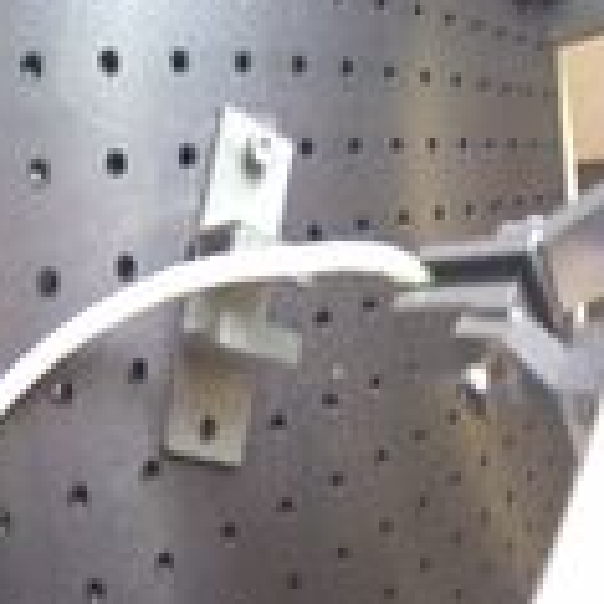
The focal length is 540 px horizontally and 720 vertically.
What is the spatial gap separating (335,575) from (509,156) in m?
0.193

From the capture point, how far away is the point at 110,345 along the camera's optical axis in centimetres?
15.7

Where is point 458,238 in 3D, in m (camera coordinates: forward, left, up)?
(0.254, -0.076, 0.023)

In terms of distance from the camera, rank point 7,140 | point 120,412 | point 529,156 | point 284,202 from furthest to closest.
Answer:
point 529,156, point 284,202, point 120,412, point 7,140

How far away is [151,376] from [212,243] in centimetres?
3.8

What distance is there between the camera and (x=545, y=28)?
0.315m

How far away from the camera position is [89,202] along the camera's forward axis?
0.499 feet

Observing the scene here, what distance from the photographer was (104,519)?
155mm

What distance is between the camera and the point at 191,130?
17.2cm

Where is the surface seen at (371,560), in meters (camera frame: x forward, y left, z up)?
(0.222, -0.030, -0.084)

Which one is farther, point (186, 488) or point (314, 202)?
point (314, 202)

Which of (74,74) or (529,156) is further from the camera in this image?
(529,156)

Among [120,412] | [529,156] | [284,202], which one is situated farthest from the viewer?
[529,156]

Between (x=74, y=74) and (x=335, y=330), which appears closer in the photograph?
(x=74, y=74)

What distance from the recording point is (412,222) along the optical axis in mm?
234

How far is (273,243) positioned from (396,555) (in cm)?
13.5

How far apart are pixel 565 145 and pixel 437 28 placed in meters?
0.173

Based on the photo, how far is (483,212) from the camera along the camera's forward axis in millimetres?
267

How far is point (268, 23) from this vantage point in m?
0.189

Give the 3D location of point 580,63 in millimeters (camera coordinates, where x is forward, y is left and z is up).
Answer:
(749, -444, 286)

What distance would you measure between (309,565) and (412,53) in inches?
6.84

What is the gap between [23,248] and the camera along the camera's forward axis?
14.1 cm

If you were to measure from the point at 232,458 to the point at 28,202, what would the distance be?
3.55 inches
